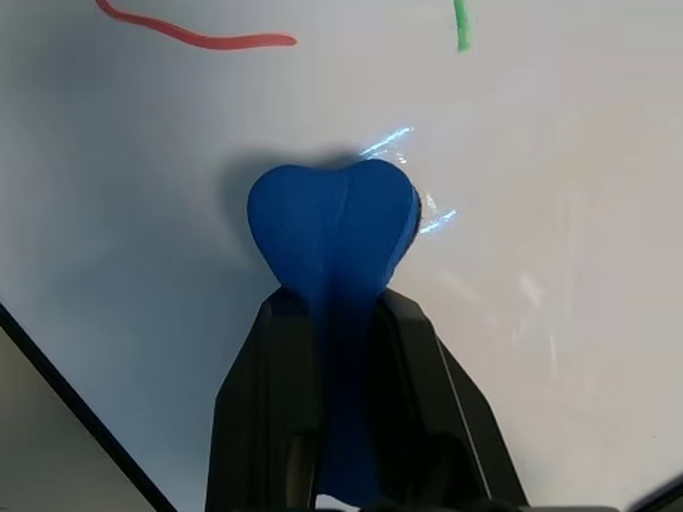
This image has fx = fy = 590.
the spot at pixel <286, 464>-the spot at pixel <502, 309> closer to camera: The spot at pixel <286, 464>
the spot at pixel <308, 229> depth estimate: 12.7 cm
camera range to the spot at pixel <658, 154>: 14.6 cm
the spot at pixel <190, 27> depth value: 14.8 cm
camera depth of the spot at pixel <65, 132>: 15.6 cm
